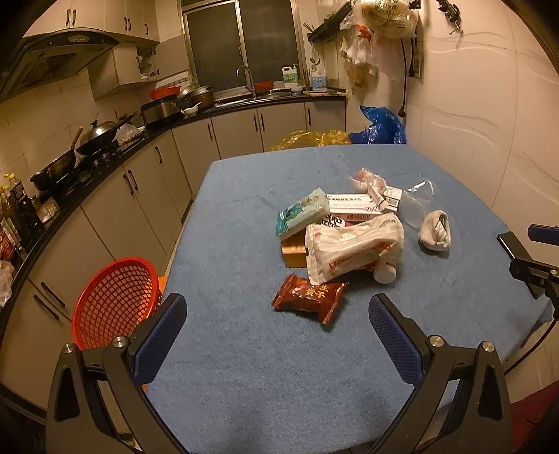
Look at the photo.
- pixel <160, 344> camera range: 7.4 cm.
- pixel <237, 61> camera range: 159.6 cm.
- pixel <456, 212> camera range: 33.5 cm.
